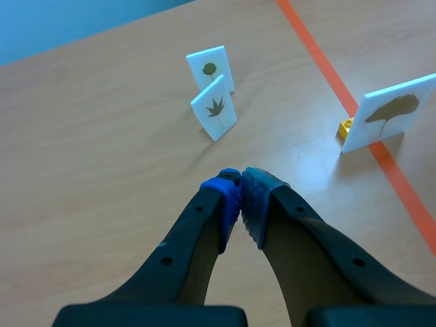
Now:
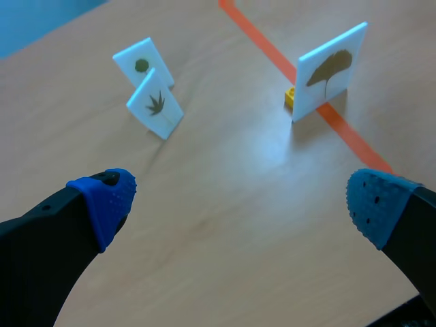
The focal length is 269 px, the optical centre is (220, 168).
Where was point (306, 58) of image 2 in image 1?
[372, 96]
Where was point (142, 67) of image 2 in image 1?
[209, 70]
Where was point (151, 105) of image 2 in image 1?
[212, 107]
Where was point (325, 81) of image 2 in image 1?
[385, 121]
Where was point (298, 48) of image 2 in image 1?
[362, 81]
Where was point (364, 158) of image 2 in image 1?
[407, 205]
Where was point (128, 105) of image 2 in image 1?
[192, 104]
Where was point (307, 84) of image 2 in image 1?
[366, 120]
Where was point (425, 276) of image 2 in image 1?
on the gripper
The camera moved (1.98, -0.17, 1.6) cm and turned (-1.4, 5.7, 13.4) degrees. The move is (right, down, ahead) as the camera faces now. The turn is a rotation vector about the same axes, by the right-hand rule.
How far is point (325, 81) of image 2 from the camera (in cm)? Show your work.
Same point in image 1: (385, 121)
Lens distortion: small
With the camera's turn undone = (385, 121) rotated by (1.4, -5.7, -13.4) degrees = (336, 84)
Parallax in x = 336 − 325 = 11 px
Pixels from centre = 336 − 220 = 116 px
Depth = (focal length × move right − pixels from centre × move ahead) / parallax = (269 × 1.98 − 116 × 1.6) / 11 = (532.62 − 185.6) / 11 = 347.02 / 11 = 31.5 cm
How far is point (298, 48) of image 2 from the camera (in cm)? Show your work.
Same point in image 1: (362, 81)
Lens distortion: small
With the camera's turn undone = (362, 81) rotated by (1.4, -5.7, -13.4) degrees = (307, 51)
Parallax in x = 307 − 298 = 9 px, too small to triangulate
Depth by eye ≈ 40.4 cm
